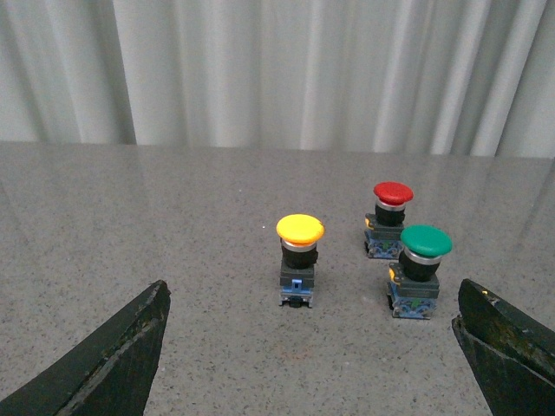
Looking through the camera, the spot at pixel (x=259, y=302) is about 12.2in away.
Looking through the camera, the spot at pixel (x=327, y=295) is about 12.6in away.
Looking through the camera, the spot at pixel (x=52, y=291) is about 12.5in away.
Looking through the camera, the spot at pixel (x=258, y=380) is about 9.5in away.
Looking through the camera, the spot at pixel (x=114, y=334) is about 2.9in away.
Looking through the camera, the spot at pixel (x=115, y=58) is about 24.5in away.
